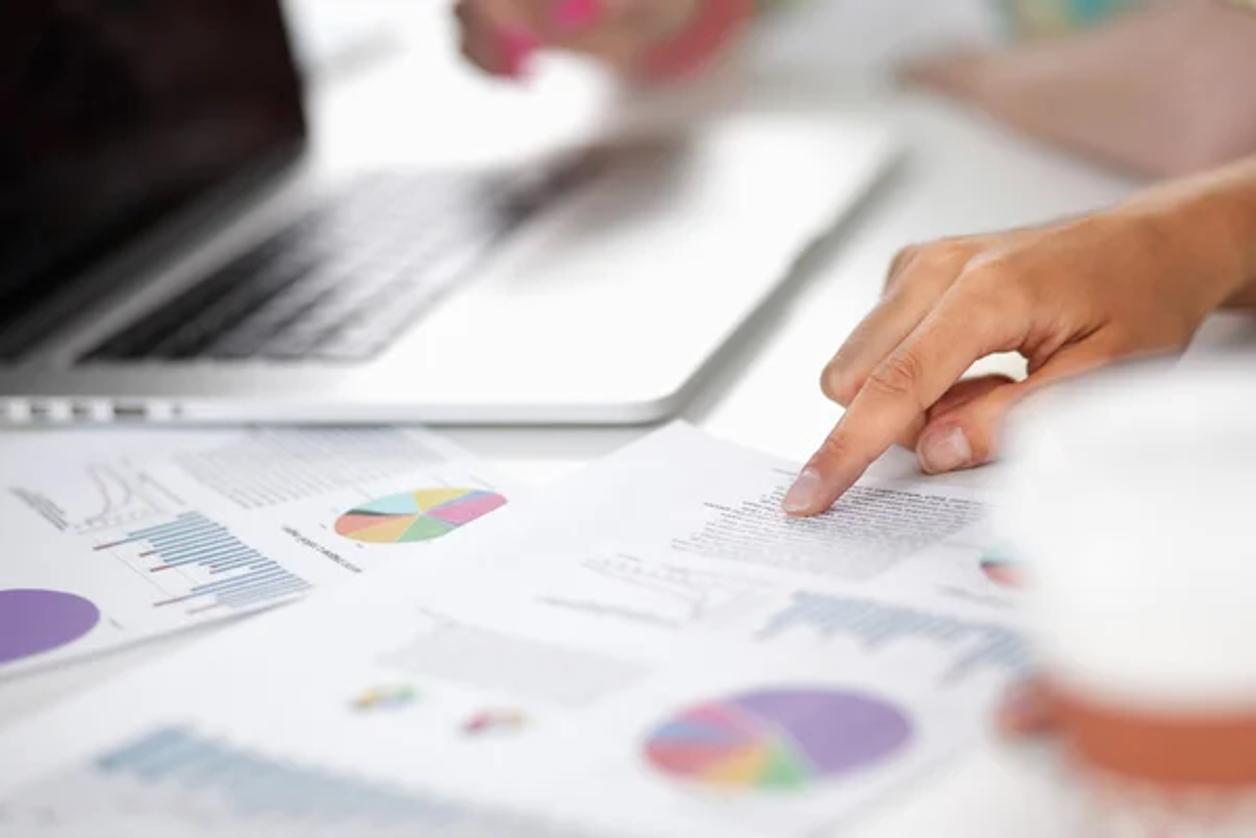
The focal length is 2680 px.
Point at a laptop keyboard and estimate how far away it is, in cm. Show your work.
Position in the image: (333, 277)
Edges: (86, 357), (534, 202)
Size in pixels = sqrt((534 - 86)^2 + (357 - 202)^2) = 474 px
Actual size: about 17.0 cm
Distance from the camera = focal length * actual size / size in pixels = 2680 * 17.0 / 474 = 96.1 cm
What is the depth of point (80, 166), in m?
0.988
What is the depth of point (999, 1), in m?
1.228
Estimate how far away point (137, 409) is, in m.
0.852
